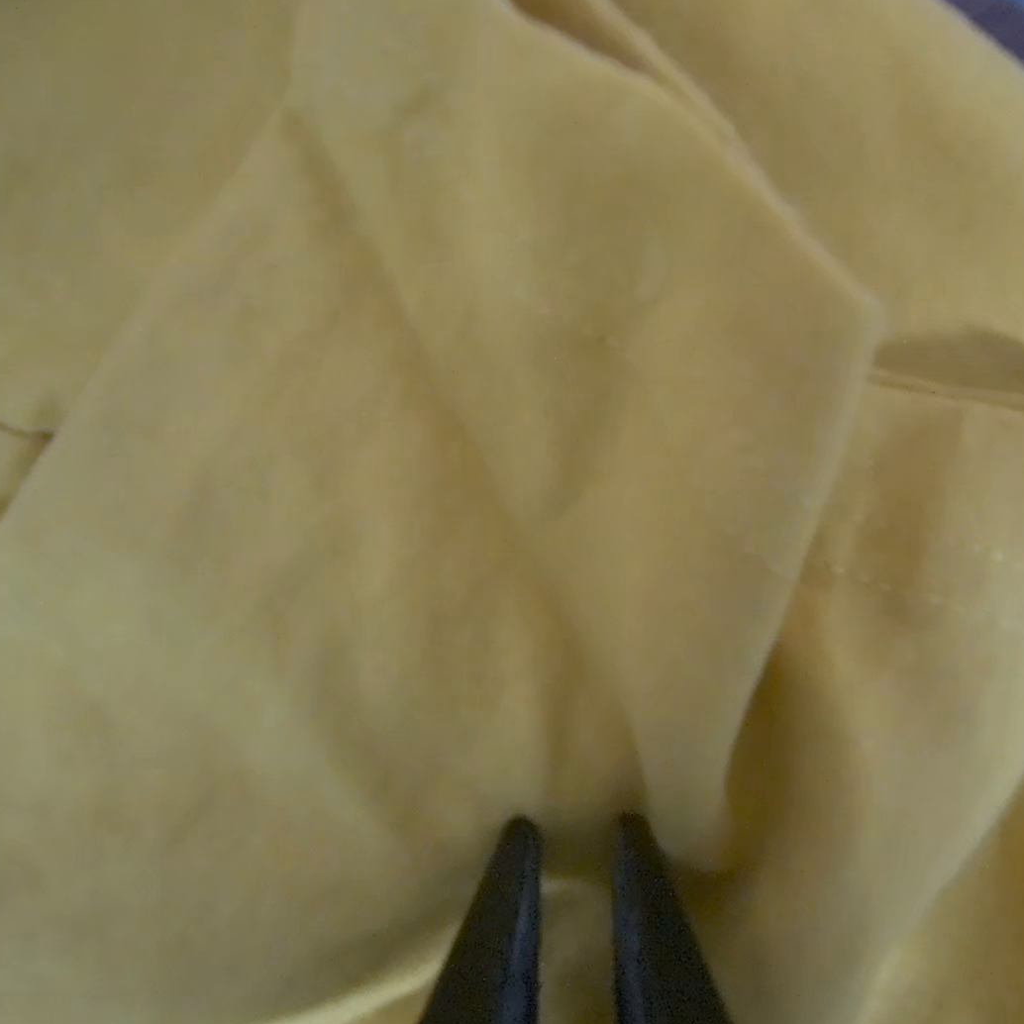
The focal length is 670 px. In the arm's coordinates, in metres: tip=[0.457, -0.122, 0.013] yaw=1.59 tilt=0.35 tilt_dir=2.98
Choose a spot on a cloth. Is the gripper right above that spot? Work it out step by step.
Cloth: pixel (363, 272)
Spot straight below the gripper: (568, 864)
Gap right in the picture ≈ -0.026 m
Gap up in the picture ≈ 0.077 m
Picture right, in the arm's axes = (cos(yaw), sin(yaw)) = (cos(1.59), sin(1.59)) = (-0.019, 1.000)
Picture up, in the arm's axes = (-sin(yaw), cos(yaw)) = (-1.000, -0.019)
Move = gap right * picture right + gap up * picture up = -0.026 * (-0.019, 1.000) + 0.077 * (-1.000, -0.019) = (-0.077, -0.027) m
Target = tip + move = (0.457, -0.122) + (-0.077, -0.027) = (0.380, -0.149) m
Distance to move = sqrt((-0.077)^2 + (-0.027)^2) = 0.082 m
Lined up (within 0.02 m)? 0.082 >= 0.02, so no
